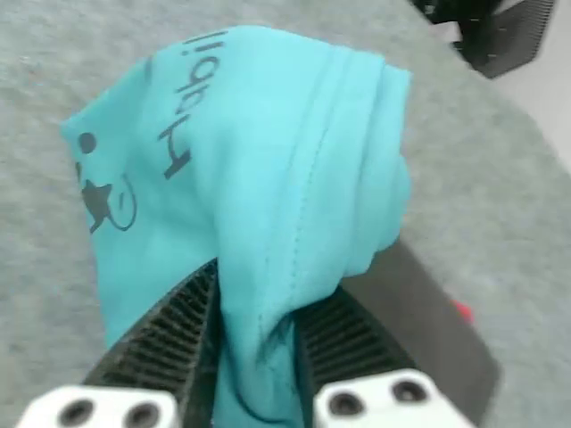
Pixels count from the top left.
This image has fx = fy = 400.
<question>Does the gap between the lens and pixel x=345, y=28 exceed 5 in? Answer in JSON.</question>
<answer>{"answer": true}</answer>
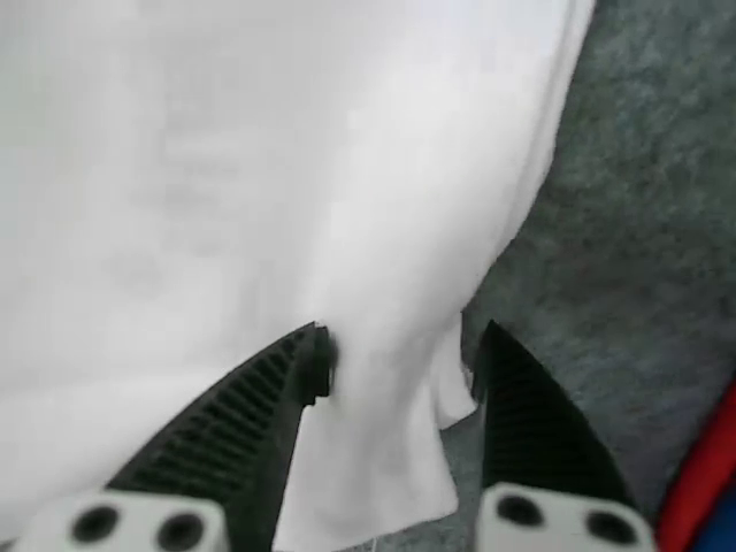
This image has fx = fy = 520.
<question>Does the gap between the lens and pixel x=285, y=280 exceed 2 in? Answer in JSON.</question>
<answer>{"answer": true}</answer>
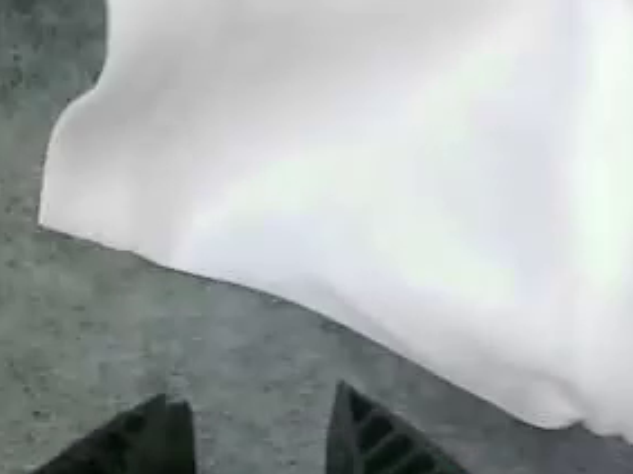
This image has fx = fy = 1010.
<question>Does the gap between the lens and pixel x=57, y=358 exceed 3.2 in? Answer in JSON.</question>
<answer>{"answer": true}</answer>
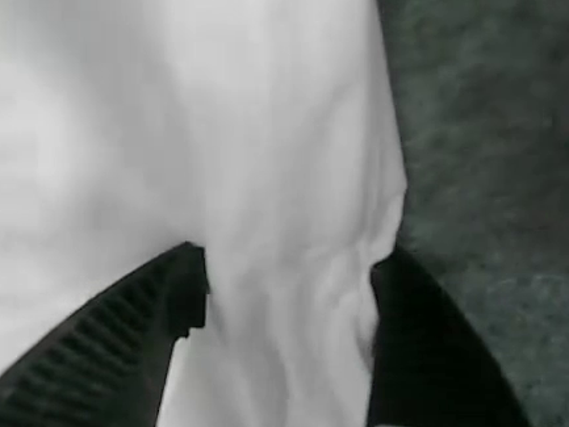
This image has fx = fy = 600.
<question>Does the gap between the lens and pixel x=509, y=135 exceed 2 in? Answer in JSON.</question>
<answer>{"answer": true}</answer>
